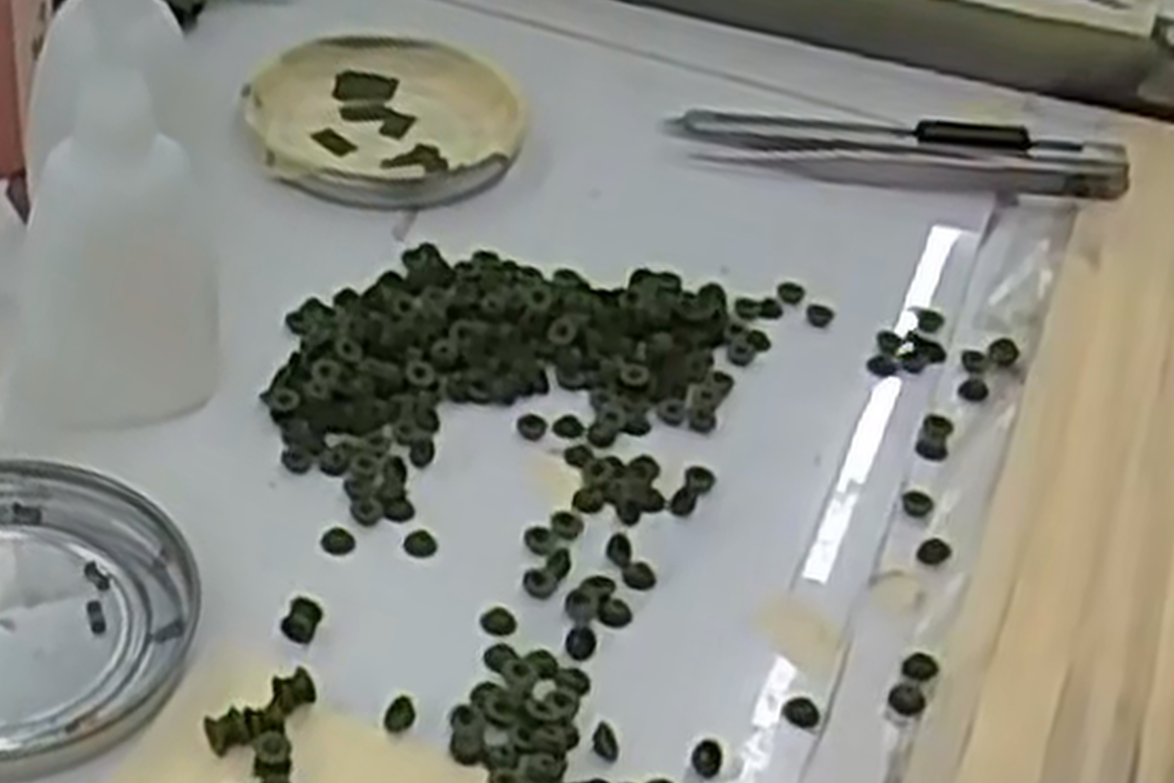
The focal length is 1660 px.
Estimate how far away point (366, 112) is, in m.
0.479
